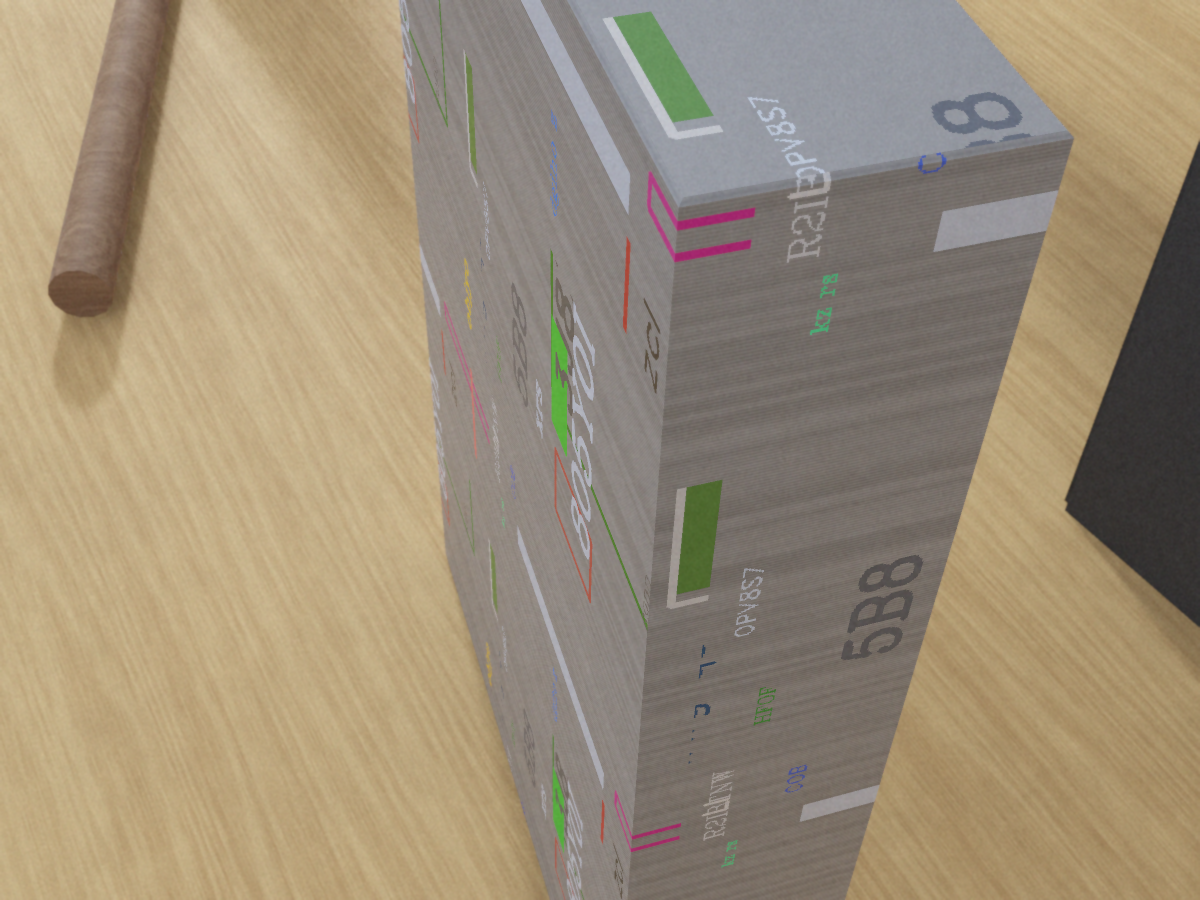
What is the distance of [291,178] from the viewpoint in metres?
0.680

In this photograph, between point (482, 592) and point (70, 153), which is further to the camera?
point (70, 153)

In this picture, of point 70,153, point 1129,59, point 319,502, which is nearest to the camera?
point 319,502

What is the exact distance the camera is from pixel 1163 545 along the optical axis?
20.45 inches

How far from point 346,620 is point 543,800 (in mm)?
127

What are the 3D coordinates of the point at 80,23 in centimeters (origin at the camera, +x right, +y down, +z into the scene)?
(-26.0, -21.4, 76.2)

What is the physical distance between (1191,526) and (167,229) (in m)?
0.427

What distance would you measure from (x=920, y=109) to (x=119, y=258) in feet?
1.593

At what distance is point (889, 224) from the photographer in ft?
0.652

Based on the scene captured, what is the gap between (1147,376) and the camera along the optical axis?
0.493 metres

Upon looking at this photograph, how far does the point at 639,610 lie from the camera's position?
0.828 ft

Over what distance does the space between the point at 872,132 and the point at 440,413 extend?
0.933ft

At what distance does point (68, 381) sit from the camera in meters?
0.590

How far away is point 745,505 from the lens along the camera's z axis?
233mm

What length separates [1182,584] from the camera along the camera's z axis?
0.519 metres

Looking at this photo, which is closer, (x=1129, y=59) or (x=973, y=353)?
(x=973, y=353)

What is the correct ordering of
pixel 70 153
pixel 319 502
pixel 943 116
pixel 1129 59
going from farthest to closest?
pixel 1129 59 > pixel 70 153 > pixel 319 502 > pixel 943 116

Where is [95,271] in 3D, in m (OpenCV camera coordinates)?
(-0.199, -0.070, 0.599)

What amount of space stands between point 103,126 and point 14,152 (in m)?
0.057

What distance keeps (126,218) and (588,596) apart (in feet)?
1.362

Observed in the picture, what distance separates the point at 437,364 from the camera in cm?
44.8

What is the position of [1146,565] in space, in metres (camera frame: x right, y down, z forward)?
(0.191, 0.040, 0.531)

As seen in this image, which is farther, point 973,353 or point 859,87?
point 973,353
